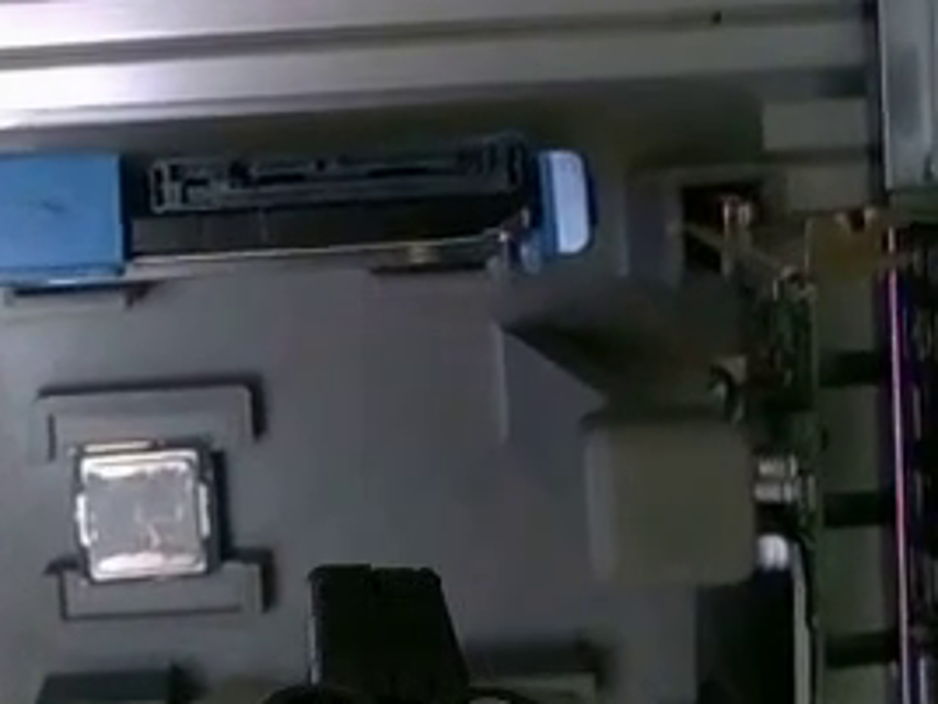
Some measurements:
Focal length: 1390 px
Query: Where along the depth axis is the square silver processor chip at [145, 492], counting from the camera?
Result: 36.2cm
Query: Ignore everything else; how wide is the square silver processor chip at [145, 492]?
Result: 3.6cm
